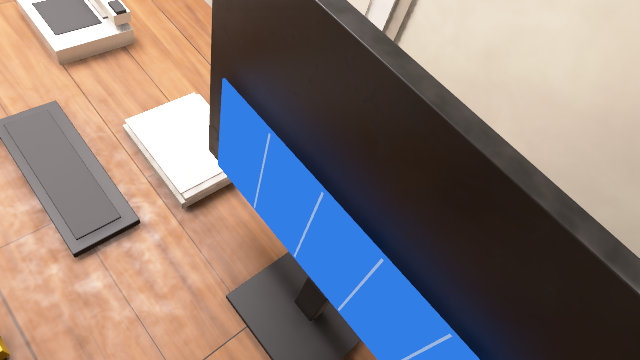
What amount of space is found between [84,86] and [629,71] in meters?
1.726

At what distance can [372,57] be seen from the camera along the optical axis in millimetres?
431

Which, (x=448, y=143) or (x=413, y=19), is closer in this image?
(x=448, y=143)

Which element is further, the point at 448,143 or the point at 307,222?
the point at 307,222

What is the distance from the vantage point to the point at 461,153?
0.403 m

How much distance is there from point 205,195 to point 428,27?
4.602ft

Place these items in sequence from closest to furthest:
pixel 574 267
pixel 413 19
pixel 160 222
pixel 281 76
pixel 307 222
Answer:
pixel 574 267, pixel 281 76, pixel 307 222, pixel 160 222, pixel 413 19

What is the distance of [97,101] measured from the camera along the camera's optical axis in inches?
45.48

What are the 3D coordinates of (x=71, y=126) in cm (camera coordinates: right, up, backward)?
(-62.2, 13.4, -107.2)

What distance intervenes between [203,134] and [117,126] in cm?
23.1

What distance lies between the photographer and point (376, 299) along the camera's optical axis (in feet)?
2.014

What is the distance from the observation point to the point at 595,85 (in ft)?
5.108

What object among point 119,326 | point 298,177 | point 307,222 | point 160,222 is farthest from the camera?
point 160,222

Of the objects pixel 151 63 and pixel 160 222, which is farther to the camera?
pixel 151 63

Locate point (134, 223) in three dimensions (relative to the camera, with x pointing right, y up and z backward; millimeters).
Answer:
(-423, -99, -977)

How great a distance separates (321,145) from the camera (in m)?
0.572

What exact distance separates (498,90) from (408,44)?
1.639 ft

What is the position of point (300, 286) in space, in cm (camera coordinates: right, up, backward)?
(-4.5, -24.5, -98.4)

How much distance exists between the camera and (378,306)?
61.9 centimetres

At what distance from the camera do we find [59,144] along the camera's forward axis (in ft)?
3.381

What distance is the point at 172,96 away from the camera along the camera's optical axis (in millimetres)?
1223

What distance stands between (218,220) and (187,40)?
0.651 meters

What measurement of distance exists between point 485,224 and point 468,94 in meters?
1.693
